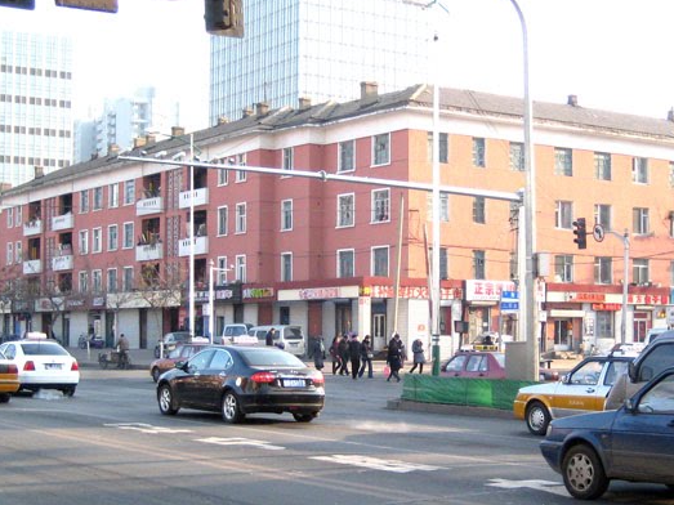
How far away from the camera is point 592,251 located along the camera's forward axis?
236 ft

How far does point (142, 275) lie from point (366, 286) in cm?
1978

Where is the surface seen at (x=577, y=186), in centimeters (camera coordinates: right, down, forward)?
(1438, -397, 7084)

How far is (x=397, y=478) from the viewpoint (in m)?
14.8

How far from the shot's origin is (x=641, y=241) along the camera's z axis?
73.6 metres

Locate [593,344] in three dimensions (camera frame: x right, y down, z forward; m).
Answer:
(13.52, 4.85, 62.24)

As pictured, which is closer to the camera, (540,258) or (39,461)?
(39,461)

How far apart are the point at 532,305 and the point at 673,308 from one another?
766 inches

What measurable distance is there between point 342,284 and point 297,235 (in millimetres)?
6117

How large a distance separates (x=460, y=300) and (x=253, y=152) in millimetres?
16304

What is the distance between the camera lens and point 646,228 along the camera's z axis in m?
74.1

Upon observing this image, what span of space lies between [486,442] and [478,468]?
4246 mm

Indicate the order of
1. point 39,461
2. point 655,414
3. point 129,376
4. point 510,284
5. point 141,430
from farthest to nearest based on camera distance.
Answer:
point 510,284 → point 129,376 → point 141,430 → point 39,461 → point 655,414

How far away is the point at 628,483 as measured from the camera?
1401cm

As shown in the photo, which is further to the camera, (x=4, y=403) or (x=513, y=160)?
(x=513, y=160)

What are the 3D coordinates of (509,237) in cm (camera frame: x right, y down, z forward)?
(1014, -88, 6991)

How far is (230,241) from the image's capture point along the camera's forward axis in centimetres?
7691

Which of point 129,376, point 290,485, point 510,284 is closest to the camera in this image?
point 290,485

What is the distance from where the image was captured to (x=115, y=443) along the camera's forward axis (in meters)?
19.0

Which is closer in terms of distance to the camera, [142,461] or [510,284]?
[142,461]

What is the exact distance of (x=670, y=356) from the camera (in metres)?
16.8

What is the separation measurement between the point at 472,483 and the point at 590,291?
58.3 meters

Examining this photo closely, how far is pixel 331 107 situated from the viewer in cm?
7408
